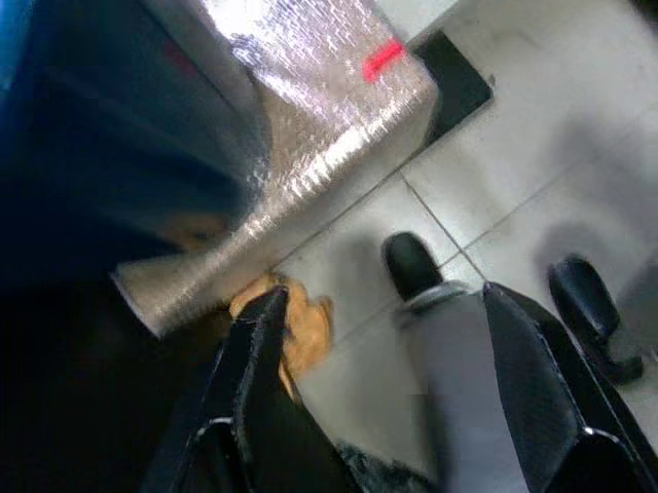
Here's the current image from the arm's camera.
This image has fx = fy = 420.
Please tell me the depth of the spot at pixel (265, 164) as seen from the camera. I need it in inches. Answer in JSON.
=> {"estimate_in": 16}
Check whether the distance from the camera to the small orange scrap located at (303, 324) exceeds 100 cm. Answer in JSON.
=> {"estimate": false}
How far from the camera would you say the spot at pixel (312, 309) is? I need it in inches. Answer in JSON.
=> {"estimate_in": 26}
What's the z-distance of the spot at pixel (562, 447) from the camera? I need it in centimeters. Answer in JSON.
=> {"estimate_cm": 7}
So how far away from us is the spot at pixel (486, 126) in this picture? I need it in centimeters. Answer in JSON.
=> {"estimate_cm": 63}
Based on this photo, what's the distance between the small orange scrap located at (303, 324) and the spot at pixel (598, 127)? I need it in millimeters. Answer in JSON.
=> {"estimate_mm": 529}
